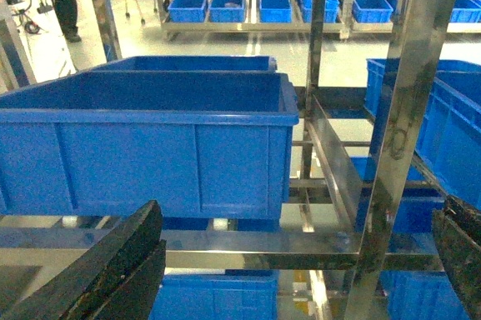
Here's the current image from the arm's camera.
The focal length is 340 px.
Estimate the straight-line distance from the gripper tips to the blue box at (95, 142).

444 mm

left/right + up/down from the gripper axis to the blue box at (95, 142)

left by 252 mm, then down by 183 mm

